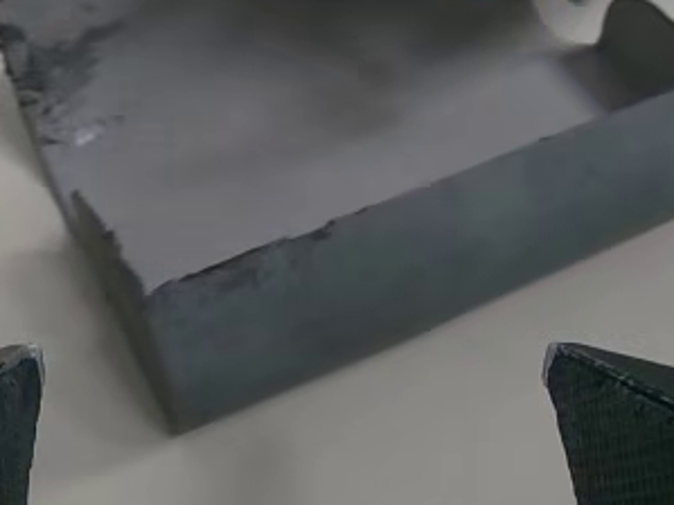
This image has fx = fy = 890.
[request] Of point (34, 386) and point (465, 222), which has the smaller depth?
[reply] Point (34, 386)
[request] Of point (366, 364) and point (654, 32), which one is farther from the camera?
[reply] Point (654, 32)
[request] Tell me the distance between the camera and point (143, 174). Roughly is fine.
[reply] 22cm
[request] What's the distance between point (460, 120) and point (167, 420)? Roughly is fine.
[reply] 12cm
[request] What depth would a depth sensor at the camera report for point (167, 420)? Roughly is fine.
[reply] 18cm
